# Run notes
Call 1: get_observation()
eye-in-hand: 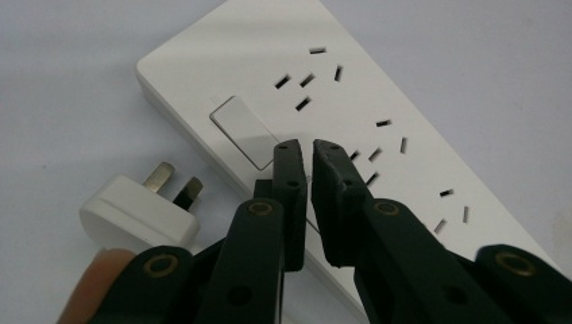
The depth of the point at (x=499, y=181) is 6.9 in.
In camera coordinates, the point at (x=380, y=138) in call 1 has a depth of 5.1 in.
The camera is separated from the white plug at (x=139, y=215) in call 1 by 3.6 in.
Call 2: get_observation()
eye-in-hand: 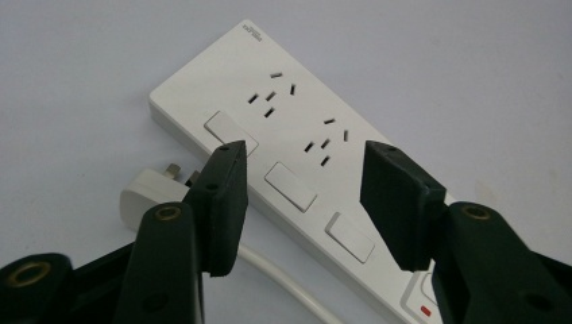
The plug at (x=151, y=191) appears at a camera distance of 5.3 in.
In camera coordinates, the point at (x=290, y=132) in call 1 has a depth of 4.7 in.
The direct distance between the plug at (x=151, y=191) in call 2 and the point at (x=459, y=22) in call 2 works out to 12.6 in.
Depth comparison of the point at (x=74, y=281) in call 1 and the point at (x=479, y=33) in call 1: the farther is the point at (x=479, y=33) in call 1.
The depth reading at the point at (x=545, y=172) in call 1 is 7.3 in.
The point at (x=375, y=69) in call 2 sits 9.4 in from the camera.
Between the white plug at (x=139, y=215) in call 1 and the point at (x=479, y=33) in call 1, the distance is 8.8 in.
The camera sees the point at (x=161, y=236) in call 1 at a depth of 3.6 in.
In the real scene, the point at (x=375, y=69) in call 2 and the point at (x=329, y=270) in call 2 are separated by 6.4 in, point to point.
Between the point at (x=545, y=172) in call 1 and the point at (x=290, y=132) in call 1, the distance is 7.0 in.
